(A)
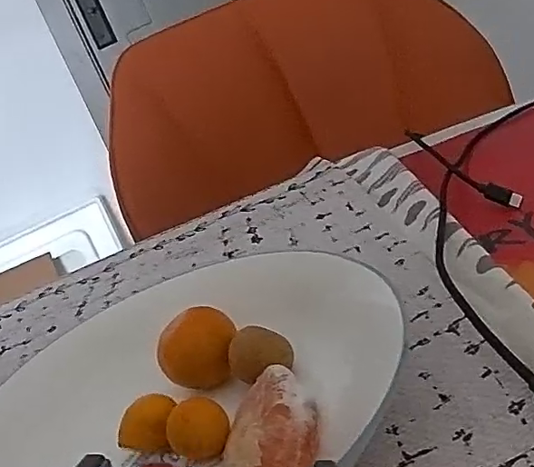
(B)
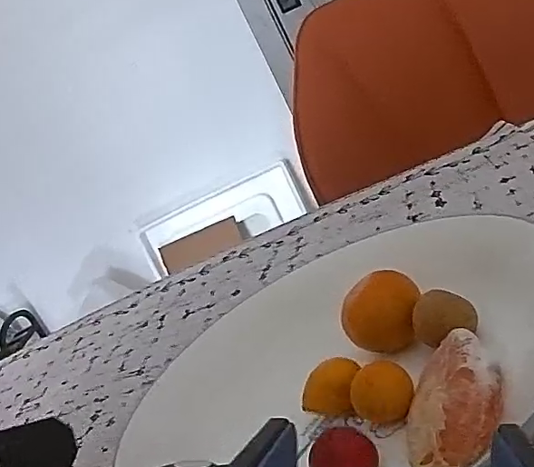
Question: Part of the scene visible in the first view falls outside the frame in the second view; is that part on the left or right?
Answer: right

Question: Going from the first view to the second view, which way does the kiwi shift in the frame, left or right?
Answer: right

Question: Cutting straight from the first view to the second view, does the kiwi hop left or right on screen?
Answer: right

